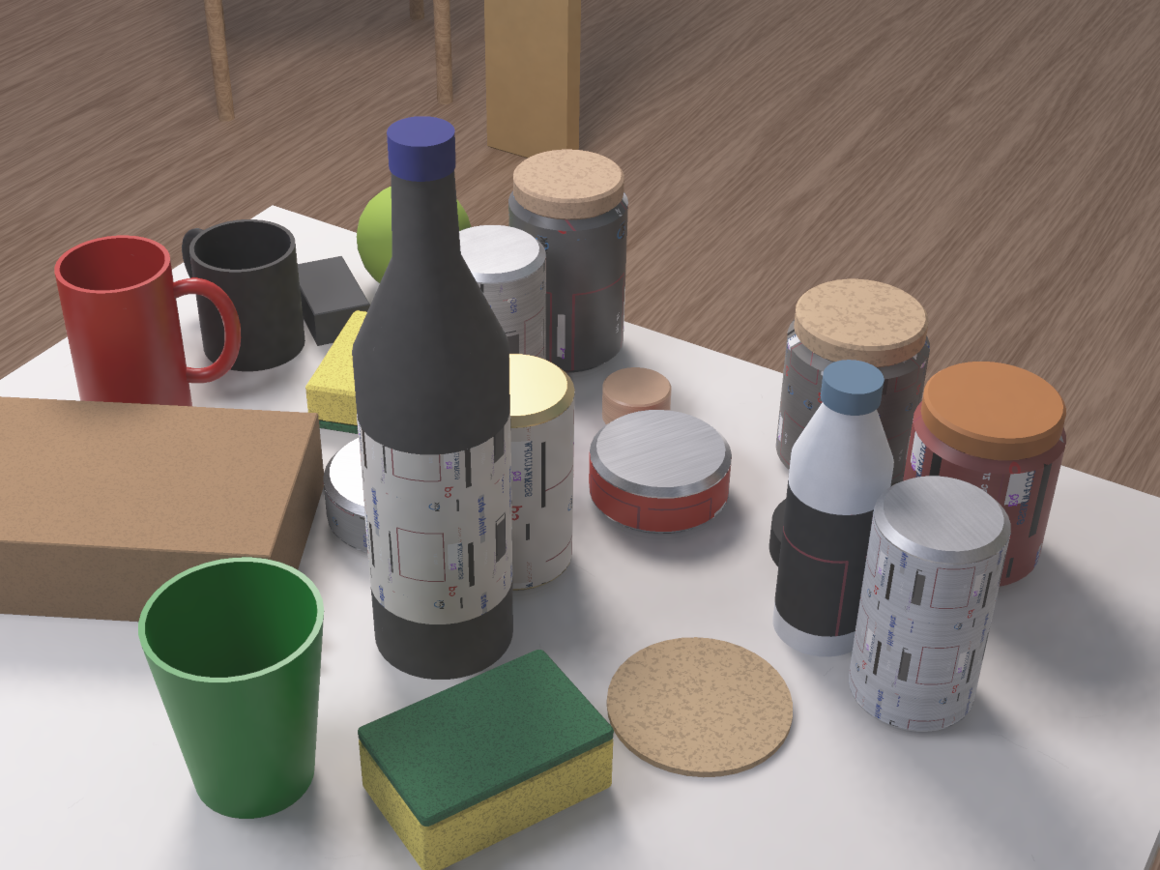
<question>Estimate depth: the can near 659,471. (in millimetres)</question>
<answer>979</answer>
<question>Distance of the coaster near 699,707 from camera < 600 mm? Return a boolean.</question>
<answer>False</answer>
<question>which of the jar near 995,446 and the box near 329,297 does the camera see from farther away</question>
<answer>box</answer>
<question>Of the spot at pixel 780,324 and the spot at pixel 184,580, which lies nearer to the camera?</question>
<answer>spot at pixel 184,580</answer>
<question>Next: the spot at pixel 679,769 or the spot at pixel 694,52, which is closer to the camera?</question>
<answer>spot at pixel 679,769</answer>
